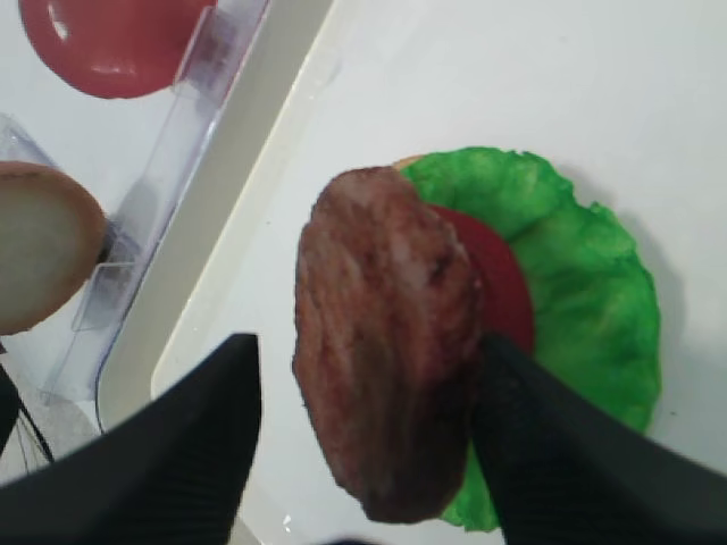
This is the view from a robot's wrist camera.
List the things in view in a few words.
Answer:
Brown patty, lettuce, red round slices, tan-edged round piece, white tray, dark gripper fingers
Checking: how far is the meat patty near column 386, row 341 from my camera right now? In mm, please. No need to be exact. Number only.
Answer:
111
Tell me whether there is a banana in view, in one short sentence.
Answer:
No, there is no banana in view.
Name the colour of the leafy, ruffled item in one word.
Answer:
Green
